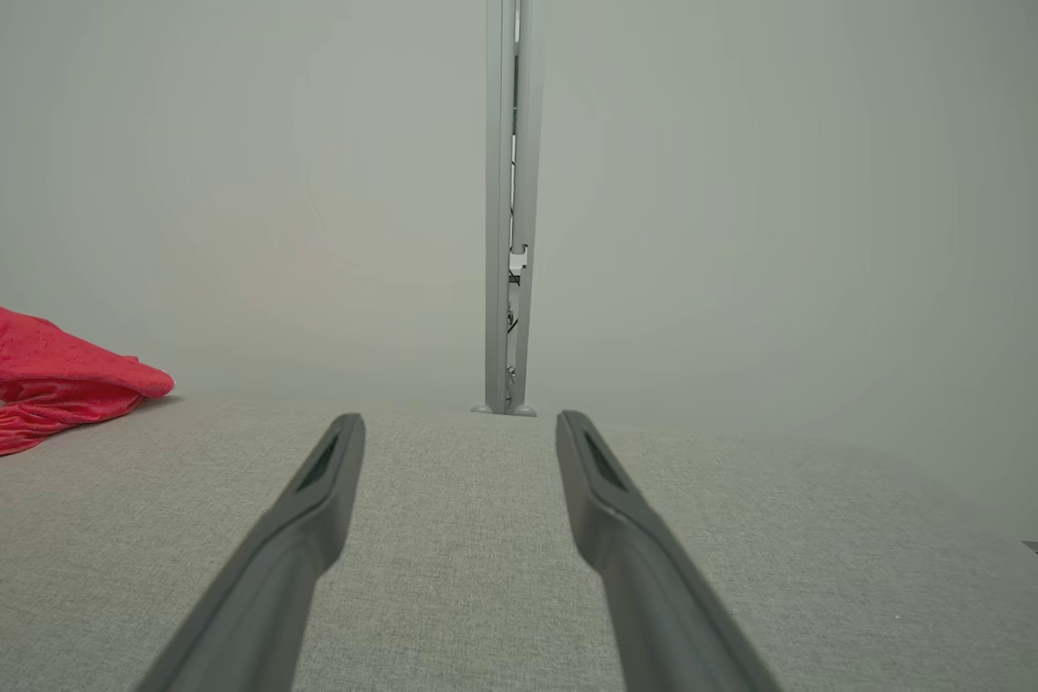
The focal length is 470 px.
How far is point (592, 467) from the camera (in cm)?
8.7
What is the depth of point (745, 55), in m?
0.564
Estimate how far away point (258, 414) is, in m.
0.501
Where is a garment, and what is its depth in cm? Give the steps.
Location: (21, 381)
Endpoints: (8, 455), (60, 329)
Span in pixels = √((60 − 8)² + (455 − 329)²) = 136 px
True span ≈ 13.0 cm
Depth = focal length × true span / span in pixels = 470 × 13.0 / 136 = 44.9 cm
